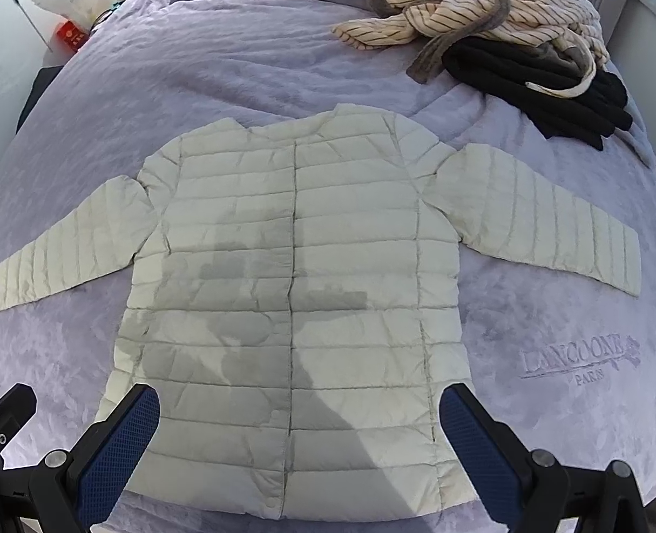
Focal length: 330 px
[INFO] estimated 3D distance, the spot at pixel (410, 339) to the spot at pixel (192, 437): 248 mm.
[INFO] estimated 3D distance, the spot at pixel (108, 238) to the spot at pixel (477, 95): 648 mm.
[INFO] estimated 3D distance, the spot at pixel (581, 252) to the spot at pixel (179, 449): 562 mm.
